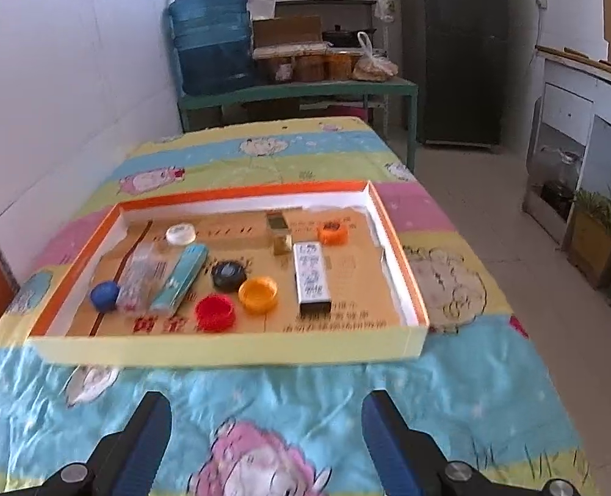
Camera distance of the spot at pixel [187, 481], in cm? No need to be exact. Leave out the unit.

17

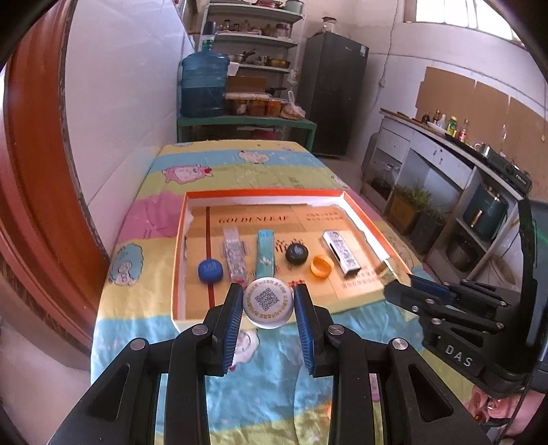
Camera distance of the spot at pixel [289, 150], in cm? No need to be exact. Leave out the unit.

66

